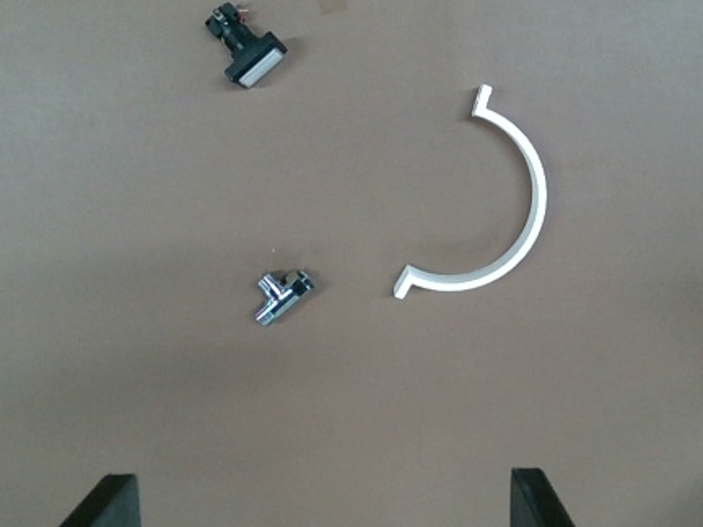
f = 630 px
What's the depth to the surface at (435, 314), in mm? -> 571 mm
From where this photo was taken, how far away is the surface at (184, 397), in mm? -> 600 mm
Along the viewing direction, how far away is the surface at (443, 47), in mm? -> 521 mm
